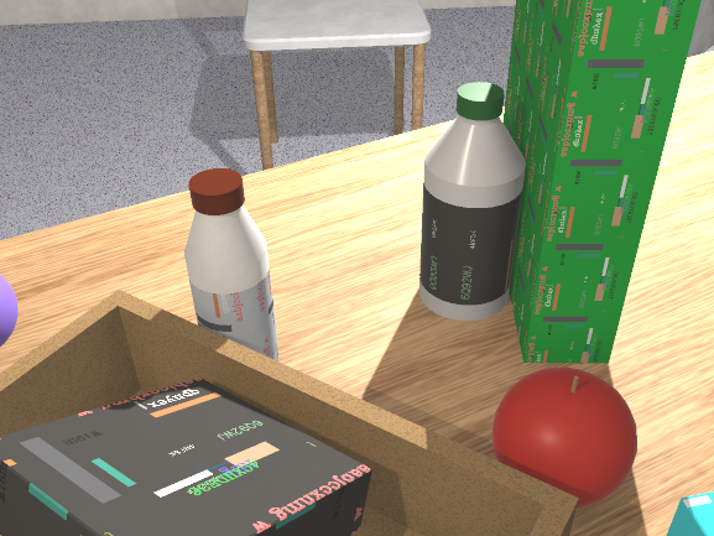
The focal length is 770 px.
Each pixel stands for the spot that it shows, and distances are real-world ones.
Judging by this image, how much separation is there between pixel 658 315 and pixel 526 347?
121mm

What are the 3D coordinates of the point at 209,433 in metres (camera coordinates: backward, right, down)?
(-0.385, -0.074, 0.083)

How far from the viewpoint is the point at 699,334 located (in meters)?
0.55

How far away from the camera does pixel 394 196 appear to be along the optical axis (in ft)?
2.34

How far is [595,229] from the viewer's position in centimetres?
46.5

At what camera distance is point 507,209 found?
52.0cm

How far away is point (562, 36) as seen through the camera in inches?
16.76

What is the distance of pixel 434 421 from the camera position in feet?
1.61

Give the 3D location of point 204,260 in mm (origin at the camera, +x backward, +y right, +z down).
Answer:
(-446, -87, -4)

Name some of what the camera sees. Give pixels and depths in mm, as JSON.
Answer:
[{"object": "box", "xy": [168, 506], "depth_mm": 320}, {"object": "bottle", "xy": [229, 264], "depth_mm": 445}]

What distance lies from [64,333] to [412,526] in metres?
0.23

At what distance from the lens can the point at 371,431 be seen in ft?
1.30

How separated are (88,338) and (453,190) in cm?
24.6

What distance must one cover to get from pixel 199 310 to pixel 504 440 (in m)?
0.20

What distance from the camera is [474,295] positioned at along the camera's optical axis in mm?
556
